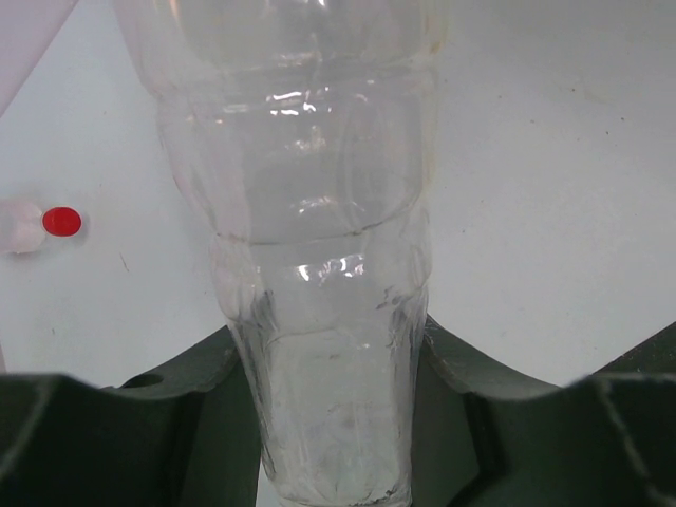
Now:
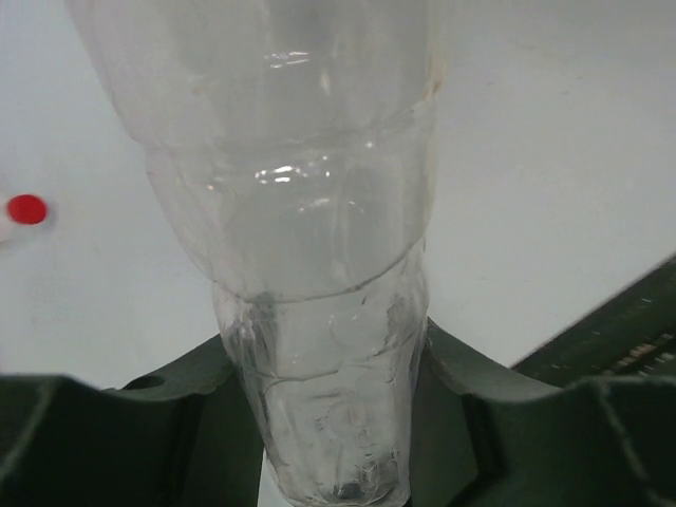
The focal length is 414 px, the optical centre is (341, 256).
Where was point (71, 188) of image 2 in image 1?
[106, 203]
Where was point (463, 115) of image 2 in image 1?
[504, 147]
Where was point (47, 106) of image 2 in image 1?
[91, 125]
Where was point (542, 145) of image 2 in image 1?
[584, 178]
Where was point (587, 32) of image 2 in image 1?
[630, 74]
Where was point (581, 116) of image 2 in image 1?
[624, 152]
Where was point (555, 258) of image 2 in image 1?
[597, 288]
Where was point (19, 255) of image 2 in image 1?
[47, 265]
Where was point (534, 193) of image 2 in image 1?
[576, 224]
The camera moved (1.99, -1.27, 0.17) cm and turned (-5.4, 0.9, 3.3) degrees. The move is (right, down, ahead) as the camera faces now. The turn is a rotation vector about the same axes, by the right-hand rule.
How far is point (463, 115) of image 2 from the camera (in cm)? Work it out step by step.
Match in image 1: (504, 147)
Lens distortion: small
With the camera's turn undone = (504, 147) rotated by (5.4, -0.9, -3.3) degrees = (494, 96)
Disparity in x = 494 - 463 = 31 px
Pixels from centre = 494 - 341 = 153 px
Depth = (focal length × move right - pixels from centre × move ahead) / disparity = (414 × 1.99 - 153 × 0.17) / 31 = (823.86 - 26.01) / 31 = 797.85 / 31 = 25.7 cm
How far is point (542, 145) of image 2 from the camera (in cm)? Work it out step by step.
Match in image 1: (584, 178)
Lens distortion: small
With the camera's turn undone = (584, 178) rotated by (5.4, -0.9, -3.3) degrees = (575, 124)
Disparity in x = 575 - 542 = 33 px
Pixels from centre = 575 - 341 = 234 px
Depth = (focal length × move right - pixels from centre × move ahead) / disparity = (414 × 1.99 - 234 × 0.17) / 33 = (823.86 - 39.78) / 33 = 784.08 / 33 = 23.8 cm
